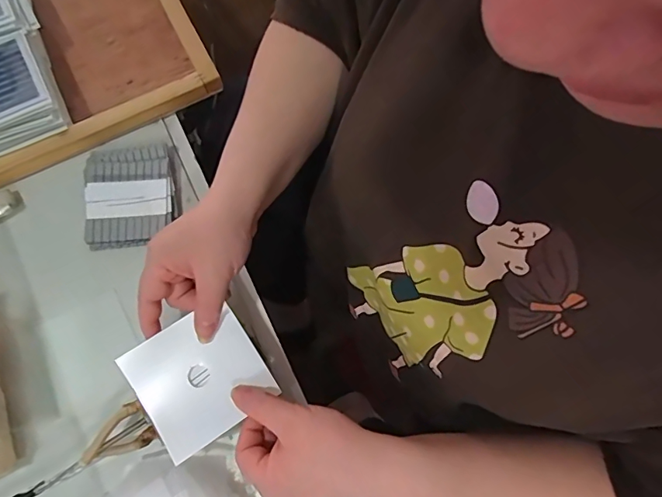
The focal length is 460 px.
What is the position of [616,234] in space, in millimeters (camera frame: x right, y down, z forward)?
(132, -7, 215)

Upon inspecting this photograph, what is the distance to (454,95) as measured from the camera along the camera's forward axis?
25.0cm

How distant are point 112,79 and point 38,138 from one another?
102 millimetres

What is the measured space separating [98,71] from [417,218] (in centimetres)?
41.8

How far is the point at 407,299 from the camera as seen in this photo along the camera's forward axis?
32.1cm

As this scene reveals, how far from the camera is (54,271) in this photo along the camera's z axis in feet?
1.473

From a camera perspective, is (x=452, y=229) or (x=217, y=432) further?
(x=217, y=432)

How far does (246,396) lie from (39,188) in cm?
32.0

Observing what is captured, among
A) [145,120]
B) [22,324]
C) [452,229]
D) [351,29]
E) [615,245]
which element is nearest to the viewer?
[615,245]

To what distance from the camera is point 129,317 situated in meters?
0.429

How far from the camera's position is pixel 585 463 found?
0.310 metres

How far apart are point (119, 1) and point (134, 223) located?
28.1cm

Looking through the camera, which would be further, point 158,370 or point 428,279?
point 158,370

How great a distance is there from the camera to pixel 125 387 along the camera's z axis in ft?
1.328

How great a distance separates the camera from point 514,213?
0.246 meters

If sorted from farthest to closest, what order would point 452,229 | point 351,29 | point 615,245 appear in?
point 351,29, point 452,229, point 615,245

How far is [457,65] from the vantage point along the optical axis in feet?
0.807

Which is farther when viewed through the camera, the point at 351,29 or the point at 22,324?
the point at 22,324

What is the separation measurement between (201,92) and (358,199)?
260 millimetres

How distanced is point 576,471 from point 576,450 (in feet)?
0.055

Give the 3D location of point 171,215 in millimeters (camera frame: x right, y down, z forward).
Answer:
(-154, -32, 444)

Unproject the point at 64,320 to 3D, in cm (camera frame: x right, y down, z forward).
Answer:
(-25.2, 6.8, 42.9)

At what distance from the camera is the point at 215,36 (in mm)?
976
